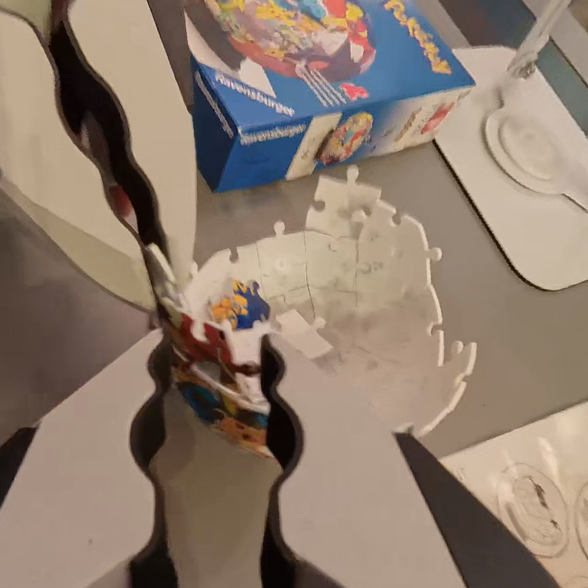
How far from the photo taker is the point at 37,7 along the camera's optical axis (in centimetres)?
15.0

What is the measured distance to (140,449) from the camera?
0.087 metres

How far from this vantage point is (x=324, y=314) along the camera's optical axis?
0.804 feet

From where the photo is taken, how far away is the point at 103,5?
0.472 ft

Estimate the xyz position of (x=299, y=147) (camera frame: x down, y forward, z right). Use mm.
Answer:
(-81, 308, -1)

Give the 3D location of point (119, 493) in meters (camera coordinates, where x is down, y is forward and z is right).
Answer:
(0.033, 0.071, -0.029)

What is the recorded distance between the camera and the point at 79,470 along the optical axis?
7.5 centimetres

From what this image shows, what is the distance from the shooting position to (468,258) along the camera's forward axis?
0.364m

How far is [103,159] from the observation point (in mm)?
166

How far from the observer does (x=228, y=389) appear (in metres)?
0.146

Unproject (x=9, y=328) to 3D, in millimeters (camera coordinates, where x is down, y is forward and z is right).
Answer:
(17, 208, -134)

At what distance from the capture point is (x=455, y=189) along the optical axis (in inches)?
15.57
